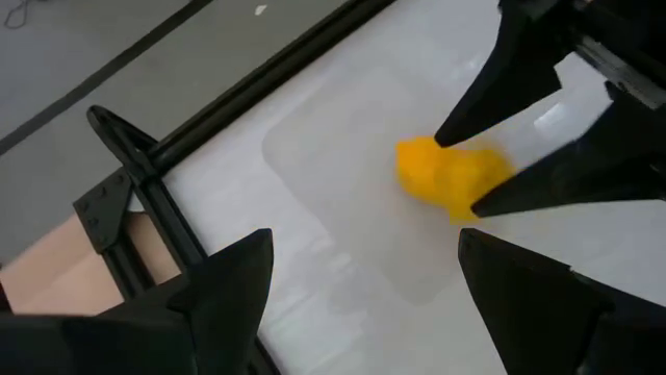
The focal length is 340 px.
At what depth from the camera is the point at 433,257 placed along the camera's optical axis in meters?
0.28

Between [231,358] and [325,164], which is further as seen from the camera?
[325,164]

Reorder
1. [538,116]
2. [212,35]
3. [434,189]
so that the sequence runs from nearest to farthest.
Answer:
[434,189] → [538,116] → [212,35]

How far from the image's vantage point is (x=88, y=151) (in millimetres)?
1300

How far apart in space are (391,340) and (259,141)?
0.703 ft

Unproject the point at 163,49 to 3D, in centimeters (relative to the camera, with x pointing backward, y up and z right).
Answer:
(-132.8, 56.2, -68.4)

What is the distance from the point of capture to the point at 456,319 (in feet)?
0.88

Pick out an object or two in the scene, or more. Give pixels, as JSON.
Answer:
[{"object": "faint clear rectangular bin", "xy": [324, 188]}]

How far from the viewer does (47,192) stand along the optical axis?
128.5 centimetres

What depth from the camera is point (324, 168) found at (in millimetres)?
312

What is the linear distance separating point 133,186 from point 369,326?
24.8 centimetres

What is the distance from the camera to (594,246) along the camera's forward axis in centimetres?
26.6

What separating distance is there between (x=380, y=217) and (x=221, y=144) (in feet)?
0.56

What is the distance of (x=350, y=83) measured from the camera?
329 mm

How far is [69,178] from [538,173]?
1.59 metres

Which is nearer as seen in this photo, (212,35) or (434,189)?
(434,189)

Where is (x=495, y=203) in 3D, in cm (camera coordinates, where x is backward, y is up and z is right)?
(-16.1, -0.6, 7.7)

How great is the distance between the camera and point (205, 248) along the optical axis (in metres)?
0.31
